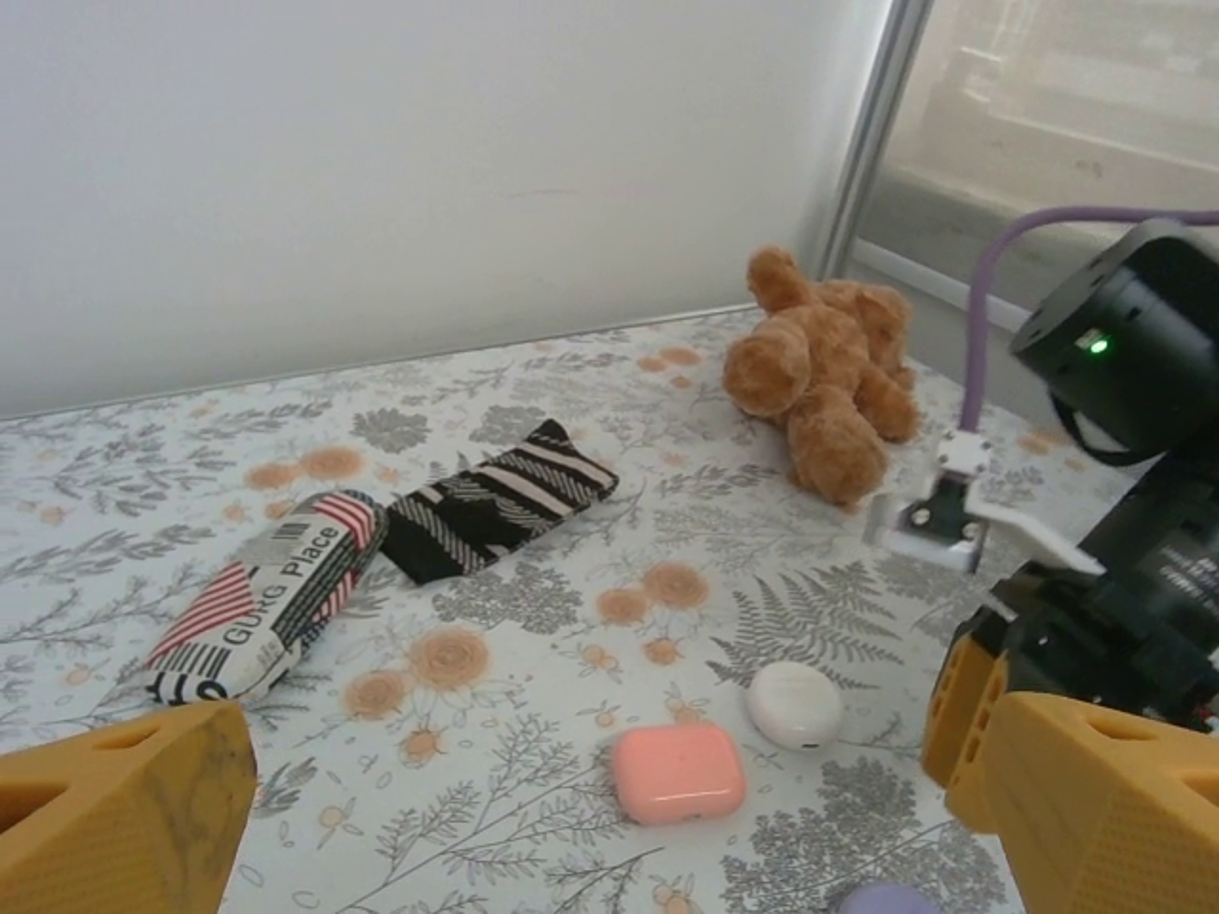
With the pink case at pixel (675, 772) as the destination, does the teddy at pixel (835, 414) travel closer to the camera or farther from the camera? Closer.
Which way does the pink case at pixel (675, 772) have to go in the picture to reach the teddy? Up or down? Up.
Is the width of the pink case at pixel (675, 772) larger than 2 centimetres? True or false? True.
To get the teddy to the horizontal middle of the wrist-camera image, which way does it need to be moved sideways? Left.
